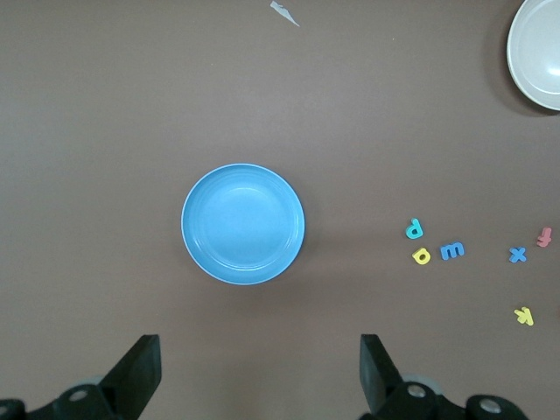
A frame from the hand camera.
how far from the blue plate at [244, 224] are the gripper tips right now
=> Approx. 40.3 centimeters.
